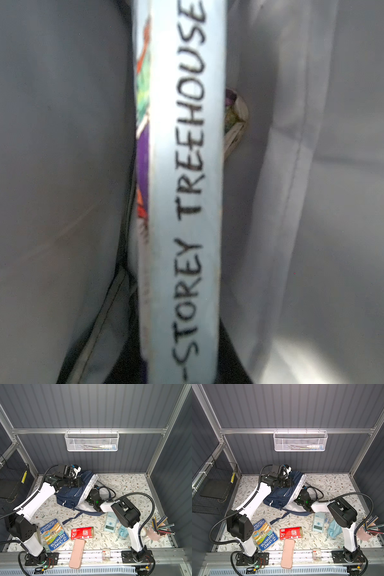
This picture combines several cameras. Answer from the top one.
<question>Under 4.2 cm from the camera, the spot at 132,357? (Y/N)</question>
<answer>N</answer>
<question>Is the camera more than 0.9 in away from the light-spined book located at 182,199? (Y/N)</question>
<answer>Y</answer>
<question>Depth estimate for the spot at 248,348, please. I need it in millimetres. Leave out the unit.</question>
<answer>69</answer>
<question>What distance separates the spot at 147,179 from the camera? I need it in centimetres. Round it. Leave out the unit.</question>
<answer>5</answer>
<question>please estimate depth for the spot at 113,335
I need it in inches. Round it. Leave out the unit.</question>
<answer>3</answer>
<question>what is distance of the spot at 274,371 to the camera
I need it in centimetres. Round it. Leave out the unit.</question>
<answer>6</answer>
